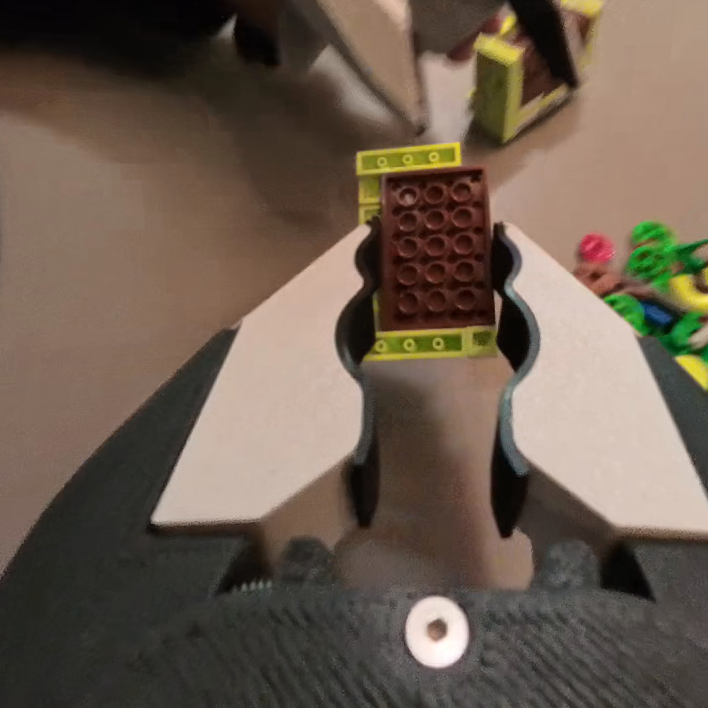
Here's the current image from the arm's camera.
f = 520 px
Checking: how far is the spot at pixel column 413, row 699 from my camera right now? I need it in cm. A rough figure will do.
The depth is 5 cm.
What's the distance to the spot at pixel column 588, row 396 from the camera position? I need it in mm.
Somewhere near 77 mm.
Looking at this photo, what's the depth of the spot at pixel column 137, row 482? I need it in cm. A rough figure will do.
The spot at pixel column 137, row 482 sits about 8 cm away.
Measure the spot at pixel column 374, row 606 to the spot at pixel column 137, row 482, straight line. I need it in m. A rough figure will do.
Approximately 0.04 m.
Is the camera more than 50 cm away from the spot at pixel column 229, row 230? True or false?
false
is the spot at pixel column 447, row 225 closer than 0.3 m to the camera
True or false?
true
